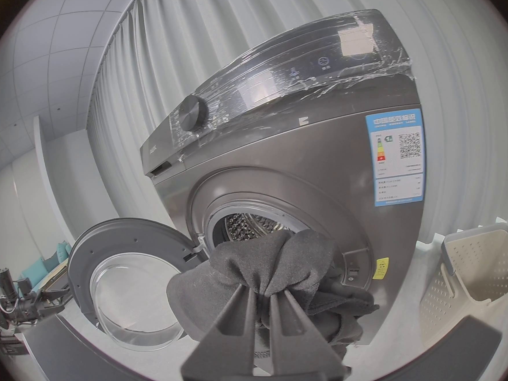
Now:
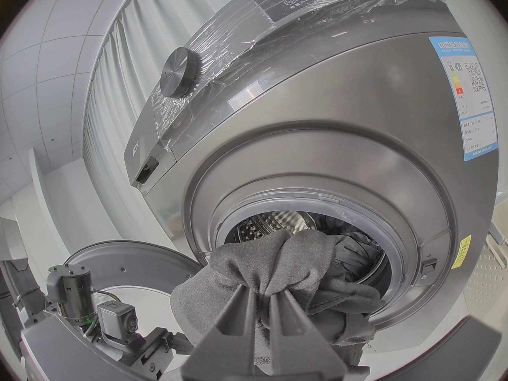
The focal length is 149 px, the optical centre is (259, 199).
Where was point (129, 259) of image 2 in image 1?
[141, 233]
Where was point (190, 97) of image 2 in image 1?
[200, 134]
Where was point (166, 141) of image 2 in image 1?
[180, 155]
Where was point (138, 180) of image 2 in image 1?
[152, 172]
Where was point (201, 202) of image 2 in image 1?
[200, 198]
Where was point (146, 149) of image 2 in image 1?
[162, 154]
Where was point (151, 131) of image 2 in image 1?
[168, 141]
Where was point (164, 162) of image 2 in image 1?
[176, 167]
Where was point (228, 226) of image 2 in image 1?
[217, 217]
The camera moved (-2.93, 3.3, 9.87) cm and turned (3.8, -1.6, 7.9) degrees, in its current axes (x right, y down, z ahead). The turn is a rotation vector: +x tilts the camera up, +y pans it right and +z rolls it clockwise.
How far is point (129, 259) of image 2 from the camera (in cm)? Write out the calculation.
Match in image 1: (141, 233)
Lens distortion: too large to triangulate
Depth by eye ≈ 21.2 cm
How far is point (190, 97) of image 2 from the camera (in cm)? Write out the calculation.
Match in image 1: (200, 134)
Lens distortion: too large to triangulate
Depth by eye ≈ 13.3 cm
